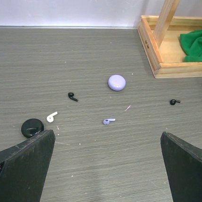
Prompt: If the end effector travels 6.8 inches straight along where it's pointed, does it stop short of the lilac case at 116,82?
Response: Yes.

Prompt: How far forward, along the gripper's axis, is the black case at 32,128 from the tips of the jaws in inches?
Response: 5.9 inches.

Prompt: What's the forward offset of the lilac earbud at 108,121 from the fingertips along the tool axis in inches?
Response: 7.5 inches.

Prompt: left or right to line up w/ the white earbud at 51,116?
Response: Left.

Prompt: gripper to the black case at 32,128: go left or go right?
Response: Left.

